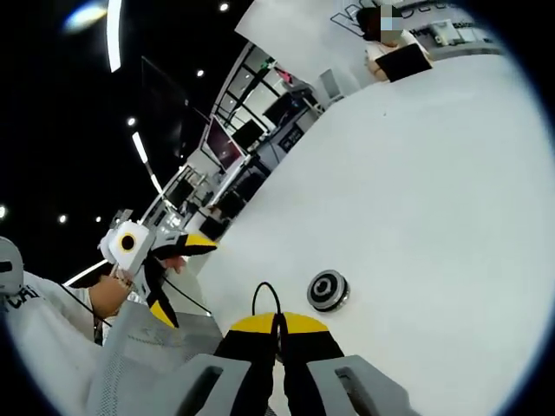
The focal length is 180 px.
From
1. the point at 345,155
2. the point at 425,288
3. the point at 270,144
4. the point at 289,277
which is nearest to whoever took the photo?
the point at 425,288

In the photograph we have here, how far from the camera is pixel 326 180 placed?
35.0 cm

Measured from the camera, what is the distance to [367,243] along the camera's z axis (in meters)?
0.186

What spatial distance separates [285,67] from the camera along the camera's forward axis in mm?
1821

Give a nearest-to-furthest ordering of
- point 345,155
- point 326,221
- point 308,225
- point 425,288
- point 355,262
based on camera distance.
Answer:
point 425,288, point 355,262, point 326,221, point 308,225, point 345,155

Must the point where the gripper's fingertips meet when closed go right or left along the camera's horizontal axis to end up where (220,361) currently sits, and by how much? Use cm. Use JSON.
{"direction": "left", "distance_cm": 2.5}

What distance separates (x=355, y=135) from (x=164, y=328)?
587mm

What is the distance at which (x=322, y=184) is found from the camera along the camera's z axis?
35.6cm

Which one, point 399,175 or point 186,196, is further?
point 186,196

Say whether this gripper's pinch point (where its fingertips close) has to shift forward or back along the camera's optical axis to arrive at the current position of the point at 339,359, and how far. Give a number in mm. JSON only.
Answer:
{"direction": "back", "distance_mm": 74}

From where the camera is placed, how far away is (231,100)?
11.786ft

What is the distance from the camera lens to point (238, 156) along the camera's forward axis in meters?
0.747

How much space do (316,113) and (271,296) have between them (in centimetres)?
254.4

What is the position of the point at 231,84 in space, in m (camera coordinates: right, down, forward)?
(-1.096, -3.151, 3.206)

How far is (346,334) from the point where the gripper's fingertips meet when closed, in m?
0.069

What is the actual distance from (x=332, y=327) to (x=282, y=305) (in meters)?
0.082

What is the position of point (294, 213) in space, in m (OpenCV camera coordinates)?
(0.030, -0.017, 0.358)

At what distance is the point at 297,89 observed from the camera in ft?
6.476

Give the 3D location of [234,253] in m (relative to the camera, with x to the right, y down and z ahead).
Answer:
(-0.111, 0.078, 0.445)

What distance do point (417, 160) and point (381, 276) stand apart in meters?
0.177

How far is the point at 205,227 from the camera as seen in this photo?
3.668 meters

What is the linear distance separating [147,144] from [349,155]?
4.028 metres

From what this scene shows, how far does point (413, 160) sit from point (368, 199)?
95 mm

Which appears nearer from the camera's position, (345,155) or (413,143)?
(413,143)

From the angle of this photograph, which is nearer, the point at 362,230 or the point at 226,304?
the point at 362,230

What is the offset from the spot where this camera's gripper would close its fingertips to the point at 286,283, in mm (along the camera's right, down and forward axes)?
(6, 22, 115)

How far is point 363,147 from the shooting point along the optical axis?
0.326m
